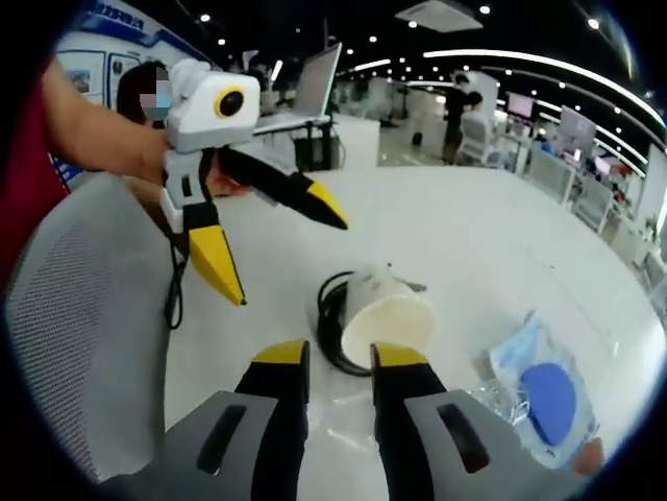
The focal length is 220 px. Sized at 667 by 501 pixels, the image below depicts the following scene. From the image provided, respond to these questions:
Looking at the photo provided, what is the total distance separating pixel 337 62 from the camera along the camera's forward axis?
45.8 centimetres

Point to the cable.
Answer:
[331, 326]

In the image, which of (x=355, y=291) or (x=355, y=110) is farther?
(x=355, y=110)

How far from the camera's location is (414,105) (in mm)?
4070

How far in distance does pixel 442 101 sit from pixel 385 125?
1528 millimetres

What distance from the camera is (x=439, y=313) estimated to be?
220 millimetres

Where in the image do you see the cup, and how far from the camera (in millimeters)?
(387, 319), 143 millimeters

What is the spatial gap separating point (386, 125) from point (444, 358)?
5.432 metres

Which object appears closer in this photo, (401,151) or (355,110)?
(401,151)

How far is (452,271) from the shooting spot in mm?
273

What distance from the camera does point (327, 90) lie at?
505mm

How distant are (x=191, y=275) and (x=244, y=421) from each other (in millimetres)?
277

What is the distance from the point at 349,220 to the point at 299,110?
0.576 metres

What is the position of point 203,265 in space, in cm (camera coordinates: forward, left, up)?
(11.2, 7.8, -1.1)

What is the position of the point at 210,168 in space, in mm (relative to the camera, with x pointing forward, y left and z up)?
(179, 124, 75)

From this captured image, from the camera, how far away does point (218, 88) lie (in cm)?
11.1

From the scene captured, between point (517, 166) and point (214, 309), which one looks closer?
point (214, 309)

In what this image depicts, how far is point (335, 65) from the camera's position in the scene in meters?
0.463

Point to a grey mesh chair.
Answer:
(73, 313)

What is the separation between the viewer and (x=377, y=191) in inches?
18.75
